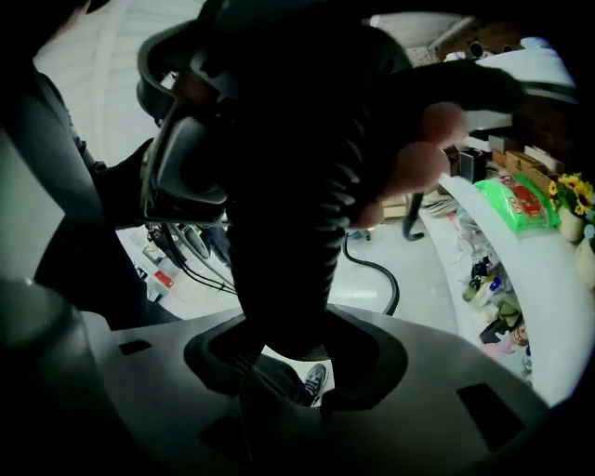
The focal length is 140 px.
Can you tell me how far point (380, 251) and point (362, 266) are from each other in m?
0.224

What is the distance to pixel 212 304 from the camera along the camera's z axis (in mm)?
1472

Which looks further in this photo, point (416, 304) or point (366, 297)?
point (366, 297)

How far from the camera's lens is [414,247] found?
96.7cm

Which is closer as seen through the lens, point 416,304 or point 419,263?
point 416,304

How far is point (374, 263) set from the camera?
3.468ft

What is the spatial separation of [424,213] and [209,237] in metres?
2.272

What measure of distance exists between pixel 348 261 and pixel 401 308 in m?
0.587

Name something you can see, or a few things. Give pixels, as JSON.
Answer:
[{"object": "hose", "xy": [288, 214]}]

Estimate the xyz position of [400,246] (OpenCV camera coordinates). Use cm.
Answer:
(91.4, 10.2, 105.1)

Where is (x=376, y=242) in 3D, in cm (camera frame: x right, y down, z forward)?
(77.6, 6.8, 123.2)

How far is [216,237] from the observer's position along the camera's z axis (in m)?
1.618

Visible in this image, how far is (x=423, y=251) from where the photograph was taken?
0.892 metres

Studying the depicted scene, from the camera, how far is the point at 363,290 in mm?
926

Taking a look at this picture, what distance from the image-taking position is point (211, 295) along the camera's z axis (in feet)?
5.323

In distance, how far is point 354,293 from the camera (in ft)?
3.096

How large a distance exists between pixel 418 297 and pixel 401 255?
1.282 feet
